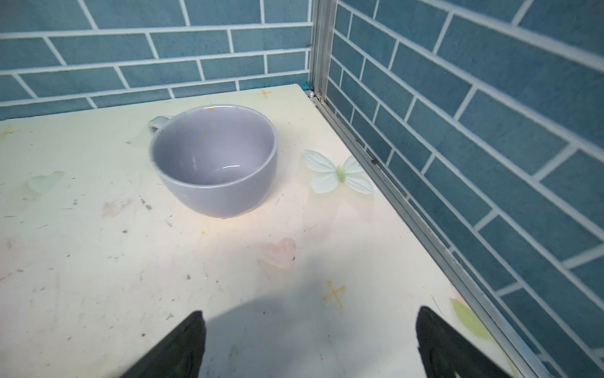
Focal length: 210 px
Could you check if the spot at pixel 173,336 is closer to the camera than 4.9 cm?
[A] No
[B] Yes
A
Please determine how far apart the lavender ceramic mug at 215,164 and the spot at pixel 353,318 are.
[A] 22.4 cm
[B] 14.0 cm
A
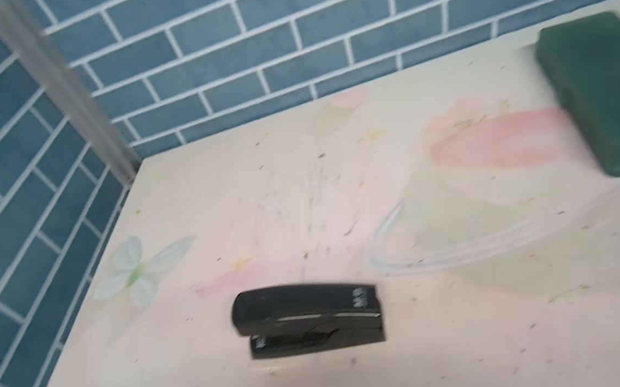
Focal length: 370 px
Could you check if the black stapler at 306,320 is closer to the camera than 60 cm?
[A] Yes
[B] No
A
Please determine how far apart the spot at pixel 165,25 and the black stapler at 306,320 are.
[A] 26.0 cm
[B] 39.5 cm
B
